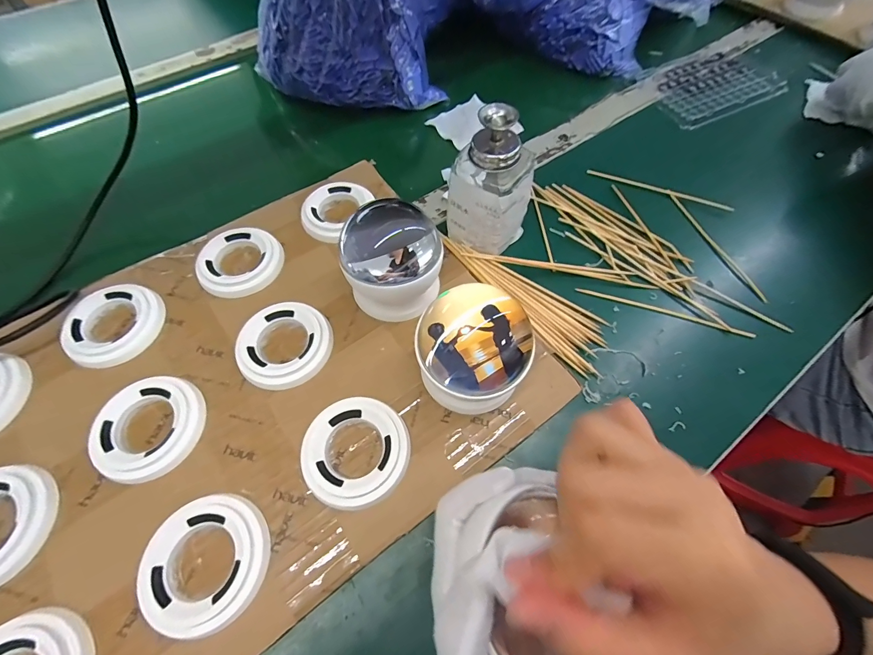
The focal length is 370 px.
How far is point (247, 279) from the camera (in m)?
0.32
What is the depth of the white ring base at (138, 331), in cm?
29.8
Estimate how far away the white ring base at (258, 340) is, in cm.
29.1
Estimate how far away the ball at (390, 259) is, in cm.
28.6
